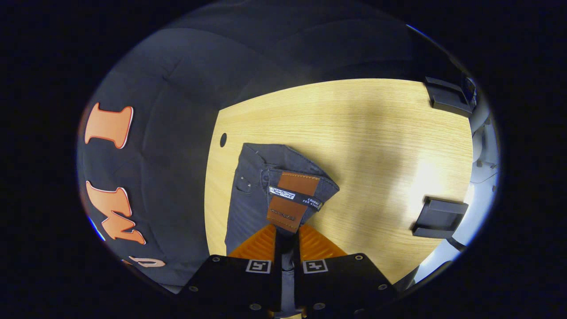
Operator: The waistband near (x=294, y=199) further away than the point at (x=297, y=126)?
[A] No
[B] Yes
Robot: A
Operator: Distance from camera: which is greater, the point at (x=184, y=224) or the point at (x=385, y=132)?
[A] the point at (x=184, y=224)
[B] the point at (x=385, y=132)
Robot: A
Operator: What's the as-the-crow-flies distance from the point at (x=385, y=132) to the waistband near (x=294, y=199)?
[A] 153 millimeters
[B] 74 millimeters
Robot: A
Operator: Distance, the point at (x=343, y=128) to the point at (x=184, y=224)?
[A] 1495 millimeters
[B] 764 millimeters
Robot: B
